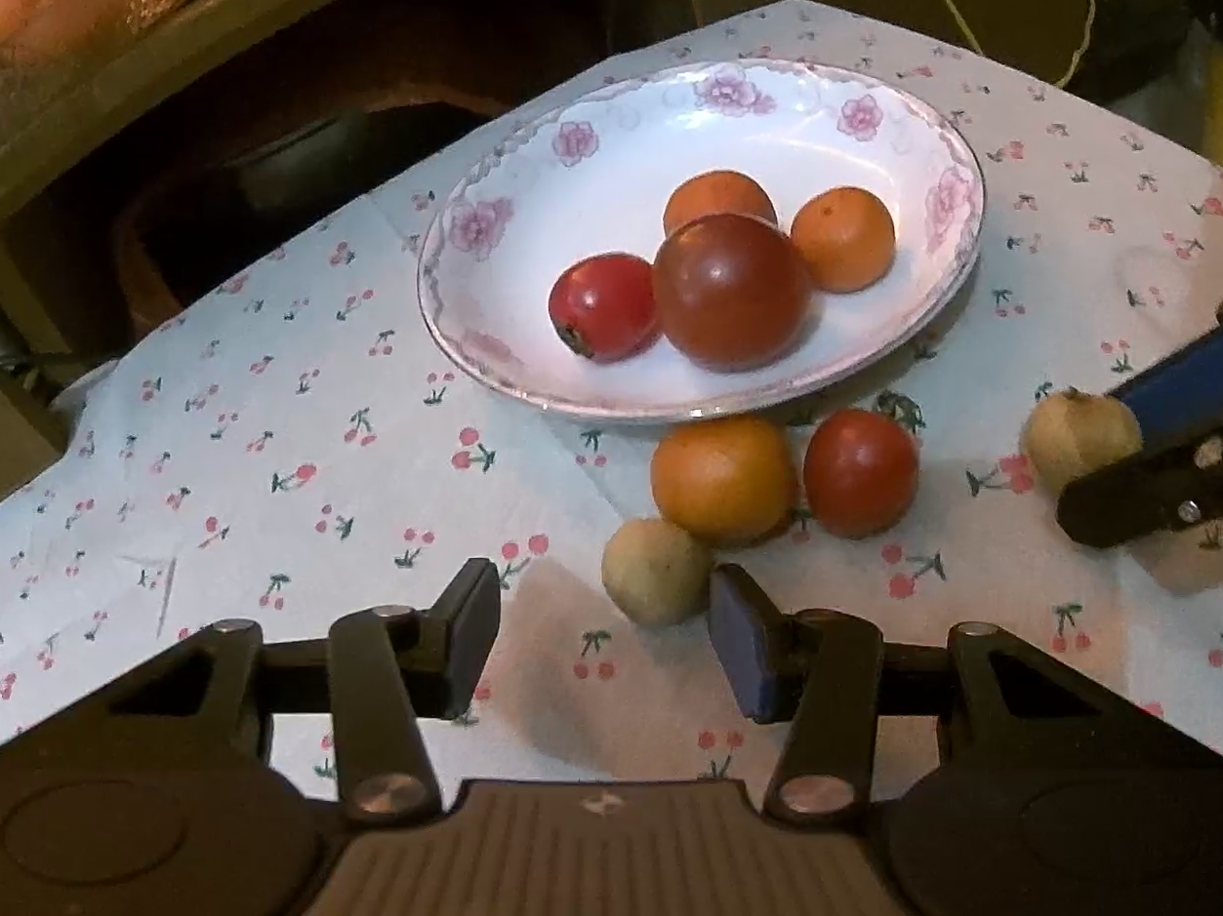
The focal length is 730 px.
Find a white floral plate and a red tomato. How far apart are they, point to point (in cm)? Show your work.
White floral plate: at (582, 182), depth ≈ 27.2 cm
Red tomato: at (603, 298), depth ≈ 19.9 cm
Offset across the image ≈ 5.7 cm
Depth offset = 27.2 − 19.9 = 7.3 cm
Distance = √(offset across the image² + depth offset²) = √(5.7² + 7.3²) = 9.3 cm
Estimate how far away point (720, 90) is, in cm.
26.8
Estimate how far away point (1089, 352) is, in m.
0.174
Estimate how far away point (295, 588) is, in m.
0.198
